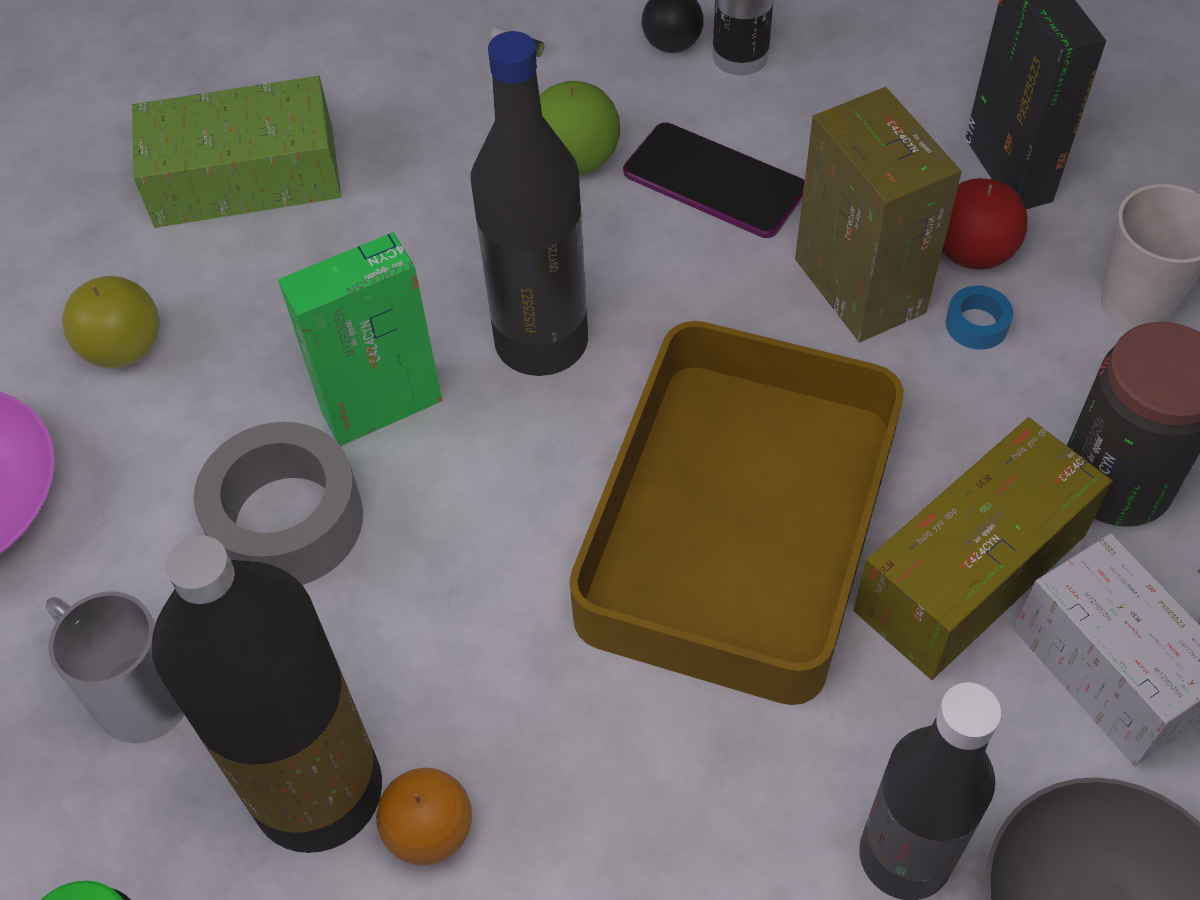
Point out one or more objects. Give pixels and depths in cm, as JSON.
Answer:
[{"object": "phone", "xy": [715, 179], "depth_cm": 126.4}, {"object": "bottle", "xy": [529, 222], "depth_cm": 101.6}]

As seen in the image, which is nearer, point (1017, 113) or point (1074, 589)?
point (1074, 589)

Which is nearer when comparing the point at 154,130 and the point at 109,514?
the point at 109,514

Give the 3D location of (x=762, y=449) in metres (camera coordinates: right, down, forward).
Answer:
(0.123, 0.000, 1.117)

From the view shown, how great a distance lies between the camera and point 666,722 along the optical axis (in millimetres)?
1002

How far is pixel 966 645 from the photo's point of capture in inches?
40.10

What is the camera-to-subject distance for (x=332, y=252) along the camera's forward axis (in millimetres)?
1242

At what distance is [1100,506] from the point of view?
3.471ft

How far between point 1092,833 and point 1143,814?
0.112 feet

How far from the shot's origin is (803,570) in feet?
3.475

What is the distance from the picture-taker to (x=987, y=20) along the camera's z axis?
54.16 inches

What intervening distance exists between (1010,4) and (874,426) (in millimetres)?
349

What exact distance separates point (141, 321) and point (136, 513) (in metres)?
0.153

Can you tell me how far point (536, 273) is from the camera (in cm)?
106.1

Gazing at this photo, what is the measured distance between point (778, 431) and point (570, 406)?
0.162 m

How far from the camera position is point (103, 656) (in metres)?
1.012

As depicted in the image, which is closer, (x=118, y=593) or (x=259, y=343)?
(x=118, y=593)

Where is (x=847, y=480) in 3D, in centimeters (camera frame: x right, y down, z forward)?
(18.5, 2.3, 110.0)
